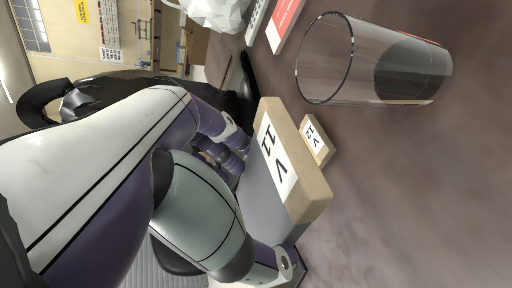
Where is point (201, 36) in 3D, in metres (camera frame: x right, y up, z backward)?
(-0.242, 0.477, -1.114)

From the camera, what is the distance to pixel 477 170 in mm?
196

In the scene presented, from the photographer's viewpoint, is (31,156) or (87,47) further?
(87,47)

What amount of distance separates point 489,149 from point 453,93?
0.052 metres

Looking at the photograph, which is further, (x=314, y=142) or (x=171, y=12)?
(x=171, y=12)

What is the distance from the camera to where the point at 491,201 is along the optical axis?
0.617 feet

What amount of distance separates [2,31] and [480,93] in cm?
602.1

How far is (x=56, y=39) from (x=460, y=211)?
20.753 feet

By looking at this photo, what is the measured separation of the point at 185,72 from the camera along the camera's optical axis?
5888mm

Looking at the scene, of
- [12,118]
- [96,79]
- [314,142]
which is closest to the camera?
[314,142]

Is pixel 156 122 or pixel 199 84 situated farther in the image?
pixel 199 84

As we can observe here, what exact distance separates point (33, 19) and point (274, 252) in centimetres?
625.8

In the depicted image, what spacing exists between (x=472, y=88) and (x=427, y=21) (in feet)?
0.251

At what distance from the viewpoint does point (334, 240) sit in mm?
345

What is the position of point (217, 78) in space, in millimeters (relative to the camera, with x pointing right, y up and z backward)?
(-137, 233, -892)

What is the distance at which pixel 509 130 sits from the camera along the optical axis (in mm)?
179

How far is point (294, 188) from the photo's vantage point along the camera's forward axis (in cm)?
12.3

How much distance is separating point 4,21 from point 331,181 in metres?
6.022

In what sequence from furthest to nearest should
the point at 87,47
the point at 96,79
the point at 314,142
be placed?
the point at 87,47 → the point at 96,79 → the point at 314,142

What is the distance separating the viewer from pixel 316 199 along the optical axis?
4.41 inches

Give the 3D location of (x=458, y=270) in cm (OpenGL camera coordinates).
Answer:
(16.8, -10.5, -20.8)

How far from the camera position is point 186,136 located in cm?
10.8

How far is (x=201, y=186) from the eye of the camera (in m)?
0.083
